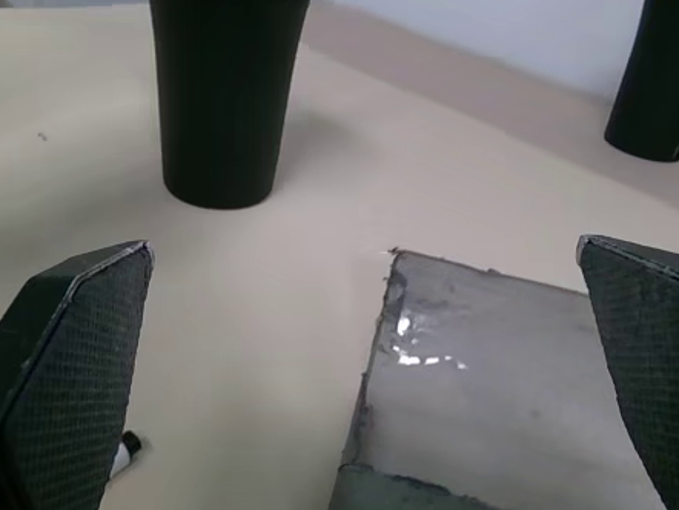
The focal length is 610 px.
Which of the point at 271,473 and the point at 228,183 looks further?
the point at 228,183

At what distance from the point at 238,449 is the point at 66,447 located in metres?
0.124

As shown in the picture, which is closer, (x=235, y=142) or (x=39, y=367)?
(x=39, y=367)

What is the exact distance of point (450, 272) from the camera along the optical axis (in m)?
0.220

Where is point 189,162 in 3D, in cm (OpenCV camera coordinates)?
(-7.4, -4.6, 29.5)

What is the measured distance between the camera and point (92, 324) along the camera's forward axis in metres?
0.075

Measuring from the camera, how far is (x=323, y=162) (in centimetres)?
37.2

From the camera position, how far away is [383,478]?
0.133 m

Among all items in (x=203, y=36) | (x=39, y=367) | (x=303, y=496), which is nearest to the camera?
(x=39, y=367)

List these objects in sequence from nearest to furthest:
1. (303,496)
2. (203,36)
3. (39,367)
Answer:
(39,367)
(303,496)
(203,36)

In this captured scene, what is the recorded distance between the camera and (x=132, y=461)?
17.8cm

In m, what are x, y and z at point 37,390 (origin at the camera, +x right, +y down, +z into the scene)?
(-0.031, 0.014, 0.061)

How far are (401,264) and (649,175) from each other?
288 mm

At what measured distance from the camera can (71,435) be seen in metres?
0.068

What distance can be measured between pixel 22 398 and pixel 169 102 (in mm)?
243

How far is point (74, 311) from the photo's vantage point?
6.9 cm

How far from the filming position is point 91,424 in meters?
0.075

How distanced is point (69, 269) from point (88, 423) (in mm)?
20

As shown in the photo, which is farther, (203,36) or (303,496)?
(203,36)

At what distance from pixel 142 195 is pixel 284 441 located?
0.172 meters

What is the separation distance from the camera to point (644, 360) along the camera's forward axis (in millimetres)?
86

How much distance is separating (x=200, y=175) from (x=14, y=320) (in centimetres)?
24.0

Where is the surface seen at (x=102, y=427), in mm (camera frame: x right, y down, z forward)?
(-31, 23, 79)
